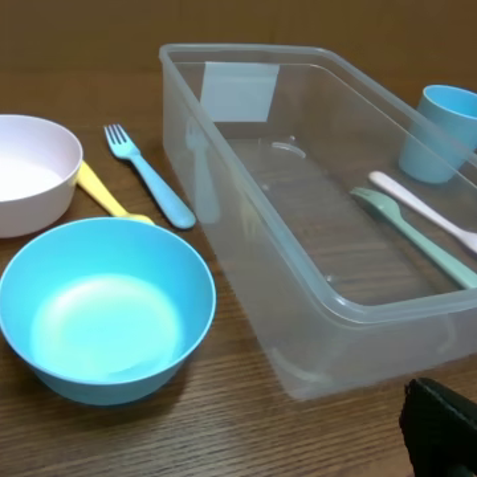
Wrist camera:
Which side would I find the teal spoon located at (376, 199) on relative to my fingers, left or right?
right
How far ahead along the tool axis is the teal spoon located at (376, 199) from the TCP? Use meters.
0.305m
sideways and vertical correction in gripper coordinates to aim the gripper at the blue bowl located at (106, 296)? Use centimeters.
left by 5.8cm / down by 8.8cm
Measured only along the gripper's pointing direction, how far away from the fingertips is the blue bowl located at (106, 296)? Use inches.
6.7in
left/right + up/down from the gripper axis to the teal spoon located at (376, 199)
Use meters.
right by 0.170m / down by 0.070m
